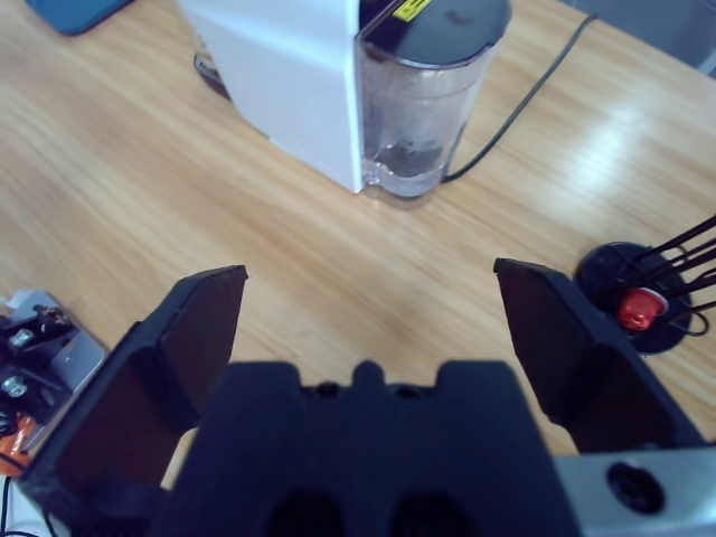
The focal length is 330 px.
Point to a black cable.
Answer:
[527, 97]

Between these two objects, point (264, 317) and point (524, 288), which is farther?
point (264, 317)

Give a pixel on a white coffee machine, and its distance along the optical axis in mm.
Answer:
[285, 67], 256 mm

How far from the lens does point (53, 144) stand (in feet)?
1.25

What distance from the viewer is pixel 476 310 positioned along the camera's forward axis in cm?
31.8

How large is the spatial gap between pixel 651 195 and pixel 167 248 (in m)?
0.52

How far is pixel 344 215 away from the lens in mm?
351

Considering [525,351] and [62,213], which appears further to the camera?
[62,213]

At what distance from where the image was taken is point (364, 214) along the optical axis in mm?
351

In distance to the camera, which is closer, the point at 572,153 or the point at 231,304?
the point at 231,304

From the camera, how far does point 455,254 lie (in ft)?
1.10

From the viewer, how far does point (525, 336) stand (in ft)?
0.34

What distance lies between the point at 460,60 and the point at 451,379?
0.21 metres

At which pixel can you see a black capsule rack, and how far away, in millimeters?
(605, 270), 320 millimeters

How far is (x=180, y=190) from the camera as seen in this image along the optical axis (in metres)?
0.36

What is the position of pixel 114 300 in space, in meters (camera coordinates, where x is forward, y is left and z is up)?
(0.323, 0.247, -0.016)

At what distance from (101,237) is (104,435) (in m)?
0.37

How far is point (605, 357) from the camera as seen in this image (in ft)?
0.24

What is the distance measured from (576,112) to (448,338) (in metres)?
0.32

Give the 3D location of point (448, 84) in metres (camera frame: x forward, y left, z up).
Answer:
(0.207, -0.050, 0.125)
